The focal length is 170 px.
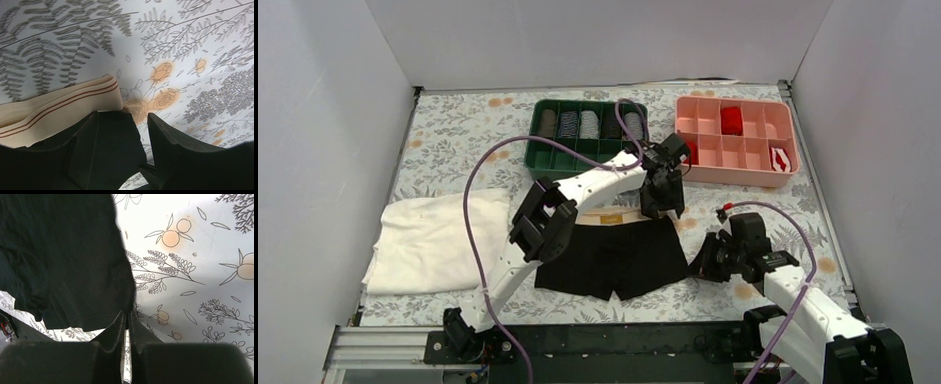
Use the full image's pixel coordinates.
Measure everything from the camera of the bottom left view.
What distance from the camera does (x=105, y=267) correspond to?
0.14 metres

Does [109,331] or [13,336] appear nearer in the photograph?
[109,331]

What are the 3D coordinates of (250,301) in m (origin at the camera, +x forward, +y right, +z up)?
(0.092, 0.071, -0.007)

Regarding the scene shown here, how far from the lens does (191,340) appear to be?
12.5 centimetres

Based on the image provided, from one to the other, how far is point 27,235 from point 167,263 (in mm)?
169

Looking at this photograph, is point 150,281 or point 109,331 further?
point 150,281

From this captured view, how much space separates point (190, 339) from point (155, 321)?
0.03 metres

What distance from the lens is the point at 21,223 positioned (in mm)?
191

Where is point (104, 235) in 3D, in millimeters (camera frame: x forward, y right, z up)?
(132, -18, 42)

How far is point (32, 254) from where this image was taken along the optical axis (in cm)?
20.1

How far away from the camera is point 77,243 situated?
154 millimetres

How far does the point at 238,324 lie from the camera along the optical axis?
0.10 metres

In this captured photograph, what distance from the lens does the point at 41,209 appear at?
0.16 m

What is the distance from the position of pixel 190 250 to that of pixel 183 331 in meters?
0.06

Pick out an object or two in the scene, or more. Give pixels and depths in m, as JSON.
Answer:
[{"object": "black underwear", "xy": [66, 253], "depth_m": 0.169}]

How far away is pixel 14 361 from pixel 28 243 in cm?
20.3

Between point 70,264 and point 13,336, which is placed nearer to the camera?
point 70,264

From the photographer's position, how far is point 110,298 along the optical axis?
0.507ft
